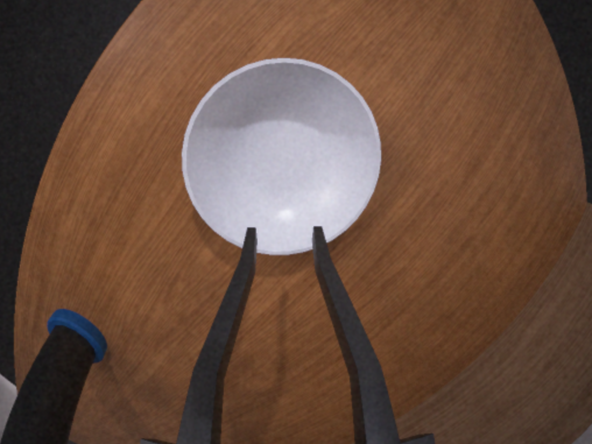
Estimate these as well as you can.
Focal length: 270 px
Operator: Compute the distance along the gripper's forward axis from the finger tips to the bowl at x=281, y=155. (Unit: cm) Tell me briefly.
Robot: Close to 8.0 centimeters.
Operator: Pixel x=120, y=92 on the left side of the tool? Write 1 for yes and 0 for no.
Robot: 1
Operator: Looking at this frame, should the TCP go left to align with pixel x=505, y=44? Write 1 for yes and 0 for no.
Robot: 0
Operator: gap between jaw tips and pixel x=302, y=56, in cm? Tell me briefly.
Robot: 13.9 centimeters.
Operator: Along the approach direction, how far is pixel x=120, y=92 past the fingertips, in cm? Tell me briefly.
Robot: Approximately 9.1 centimeters.
